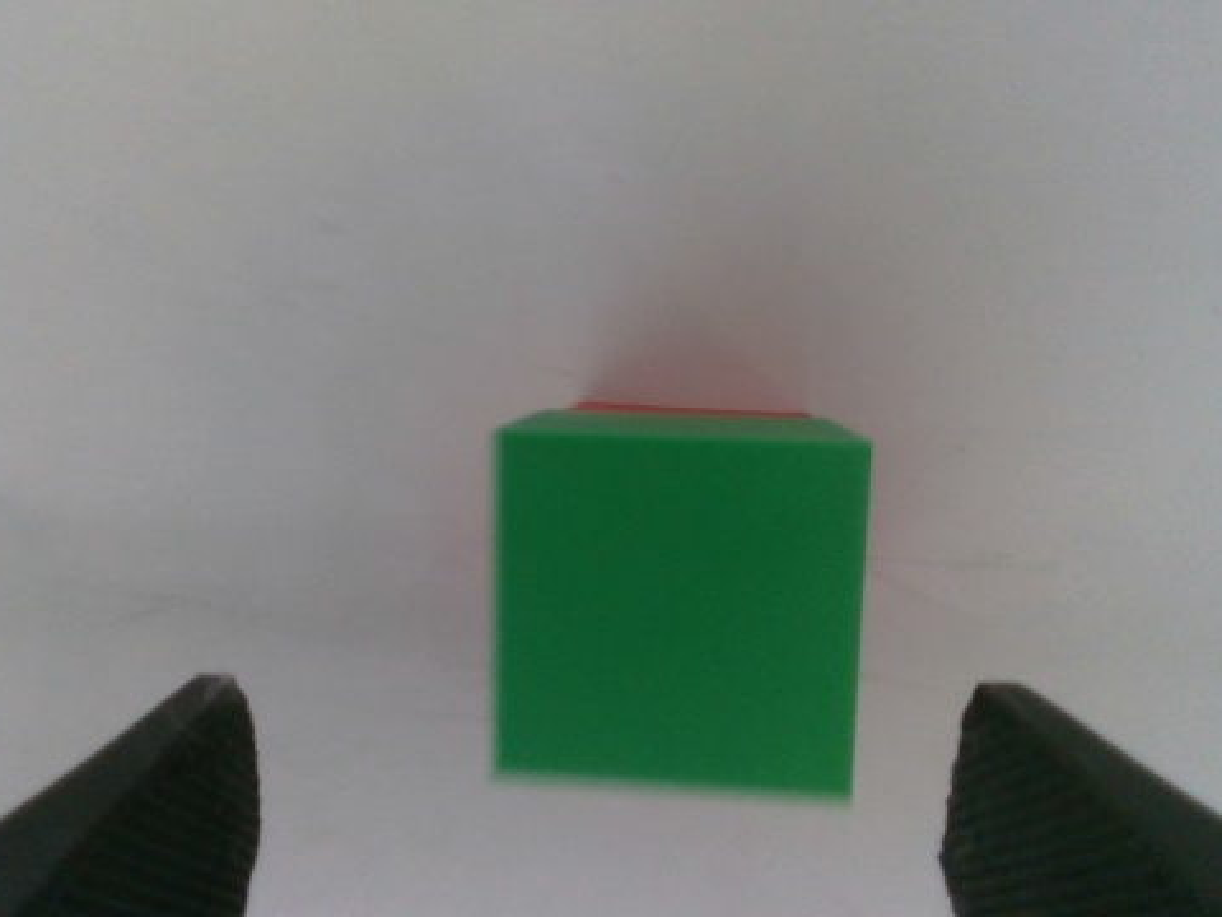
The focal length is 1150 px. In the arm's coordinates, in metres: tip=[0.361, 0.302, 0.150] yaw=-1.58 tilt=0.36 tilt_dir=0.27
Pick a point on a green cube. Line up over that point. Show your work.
Green cube: at (678, 599)
Where the gripper would land: (603, 718)
Offset right in the image ≈ 0.010 m
Offset up in the image ≈ 0.015 m
Image right, in the arm's axes = (cos(yaw), sin(yaw)) = (cos(-1.58), sin(-1.58)) = (-0.009, -1.000)
Image up, in the arm's axes = (-sin(yaw), cos(yaw)) = (1.000, -0.009)
Move = offset right × image right + offset up × image up = 0.010 × (-0.009, -1.000) + 0.015 × (1.000, -0.009) = (0.015, -0.010) m
New position = tip + move = (0.361, 0.302) + (0.015, -0.010) = (0.376, 0.292) m
Length of the move = √(0.015² + (-0.010)²) = 0.018 m
Lined up already (within 0.02 m)? 0.018 < 0.02, so yes
